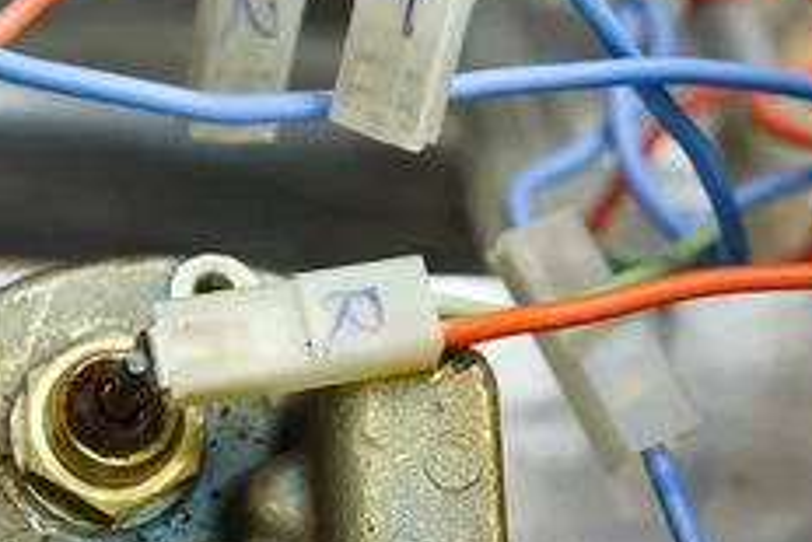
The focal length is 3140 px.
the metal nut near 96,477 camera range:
27.8 cm
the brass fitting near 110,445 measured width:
1.6 cm
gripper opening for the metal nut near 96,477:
1.6 cm
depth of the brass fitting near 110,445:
27.8 cm
